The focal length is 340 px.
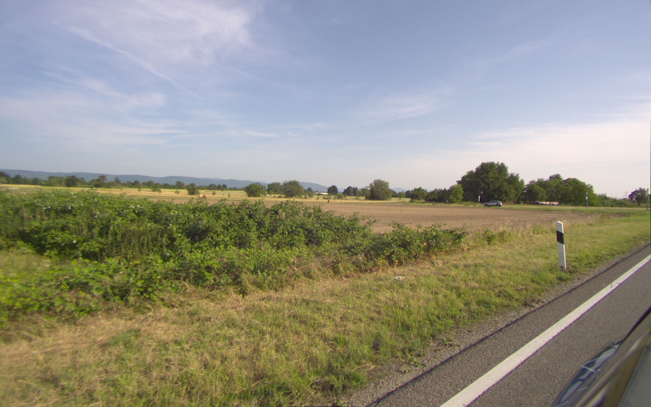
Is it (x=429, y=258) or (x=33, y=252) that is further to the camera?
(x=33, y=252)

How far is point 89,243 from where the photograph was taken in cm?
1060

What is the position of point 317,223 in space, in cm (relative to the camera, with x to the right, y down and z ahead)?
(-13, 91, 1353)

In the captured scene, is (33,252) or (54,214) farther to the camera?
(54,214)

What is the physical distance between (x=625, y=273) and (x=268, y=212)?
10.9 meters

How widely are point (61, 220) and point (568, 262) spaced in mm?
16340

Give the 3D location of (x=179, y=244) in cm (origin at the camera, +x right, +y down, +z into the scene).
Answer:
(-448, 137, 1063)

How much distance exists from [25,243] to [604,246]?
1985cm

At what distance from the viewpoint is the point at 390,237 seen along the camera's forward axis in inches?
381

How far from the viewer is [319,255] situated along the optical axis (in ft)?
32.1

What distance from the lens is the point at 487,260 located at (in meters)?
8.29

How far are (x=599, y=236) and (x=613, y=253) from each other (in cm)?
568

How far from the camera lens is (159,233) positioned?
11.0m

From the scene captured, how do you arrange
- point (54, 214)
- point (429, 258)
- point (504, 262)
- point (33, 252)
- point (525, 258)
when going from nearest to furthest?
1. point (504, 262)
2. point (525, 258)
3. point (429, 258)
4. point (33, 252)
5. point (54, 214)

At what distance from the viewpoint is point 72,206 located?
43.5 ft

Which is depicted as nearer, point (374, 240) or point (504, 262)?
point (504, 262)

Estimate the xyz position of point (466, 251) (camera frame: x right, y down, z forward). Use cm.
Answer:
(500, 170, 1160)

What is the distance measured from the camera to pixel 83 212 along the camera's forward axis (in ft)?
44.9

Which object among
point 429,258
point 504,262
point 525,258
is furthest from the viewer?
point 429,258

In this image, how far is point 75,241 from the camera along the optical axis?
11454 millimetres

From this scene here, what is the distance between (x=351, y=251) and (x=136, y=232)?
7.34m

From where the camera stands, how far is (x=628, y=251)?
10.3 m

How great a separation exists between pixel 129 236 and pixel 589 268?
42.1 feet
